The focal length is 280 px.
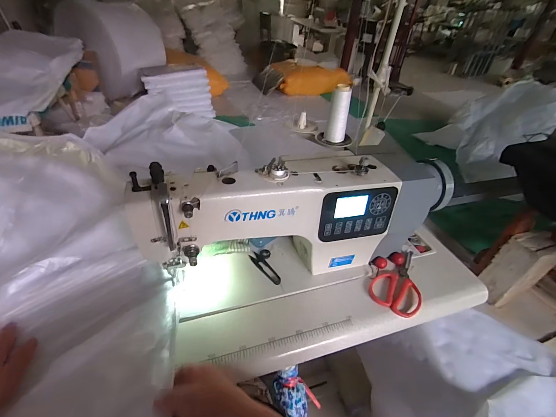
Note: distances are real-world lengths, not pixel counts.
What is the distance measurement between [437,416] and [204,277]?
661mm

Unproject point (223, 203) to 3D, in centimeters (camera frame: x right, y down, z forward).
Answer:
(-8.2, -0.8, 42.5)

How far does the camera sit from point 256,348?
475 mm

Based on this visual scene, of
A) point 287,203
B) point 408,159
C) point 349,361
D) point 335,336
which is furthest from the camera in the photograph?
point 349,361

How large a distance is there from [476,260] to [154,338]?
65.38 inches

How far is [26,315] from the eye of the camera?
18.97 inches

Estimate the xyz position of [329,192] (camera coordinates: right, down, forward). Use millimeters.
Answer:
(87, -27, 473)

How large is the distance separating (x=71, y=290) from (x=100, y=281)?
0.05 m

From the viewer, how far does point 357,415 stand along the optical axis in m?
1.03

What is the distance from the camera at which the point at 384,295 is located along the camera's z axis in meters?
0.58

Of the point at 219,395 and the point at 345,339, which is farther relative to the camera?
the point at 345,339

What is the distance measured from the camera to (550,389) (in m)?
0.67

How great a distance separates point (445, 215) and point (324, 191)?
159.3cm

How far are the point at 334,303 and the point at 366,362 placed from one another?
586mm

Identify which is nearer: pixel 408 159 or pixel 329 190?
pixel 329 190

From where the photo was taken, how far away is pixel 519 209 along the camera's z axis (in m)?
1.36

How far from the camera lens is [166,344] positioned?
1.508 ft

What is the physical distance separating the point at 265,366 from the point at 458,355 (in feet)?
1.88

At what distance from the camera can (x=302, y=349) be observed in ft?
1.61

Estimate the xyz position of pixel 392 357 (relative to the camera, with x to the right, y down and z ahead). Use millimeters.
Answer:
(336, 436, 822)

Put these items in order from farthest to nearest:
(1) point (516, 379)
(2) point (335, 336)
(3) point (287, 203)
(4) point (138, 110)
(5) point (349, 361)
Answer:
(4) point (138, 110), (5) point (349, 361), (1) point (516, 379), (2) point (335, 336), (3) point (287, 203)

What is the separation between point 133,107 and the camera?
4.713 feet

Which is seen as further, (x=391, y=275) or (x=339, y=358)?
(x=339, y=358)
